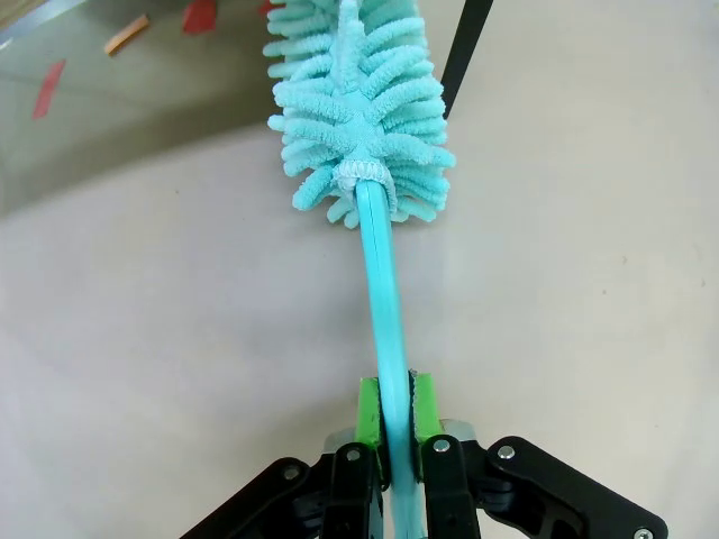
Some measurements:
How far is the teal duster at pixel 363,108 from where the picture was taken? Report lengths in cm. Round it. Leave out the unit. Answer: 14
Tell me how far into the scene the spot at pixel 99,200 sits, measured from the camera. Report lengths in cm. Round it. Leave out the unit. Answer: 21
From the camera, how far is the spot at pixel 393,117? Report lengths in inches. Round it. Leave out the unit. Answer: 6
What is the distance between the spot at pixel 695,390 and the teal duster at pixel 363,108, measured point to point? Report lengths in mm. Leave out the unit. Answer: 290
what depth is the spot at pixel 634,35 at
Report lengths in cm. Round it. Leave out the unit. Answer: 24
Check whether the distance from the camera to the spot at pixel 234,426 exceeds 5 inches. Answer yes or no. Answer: yes
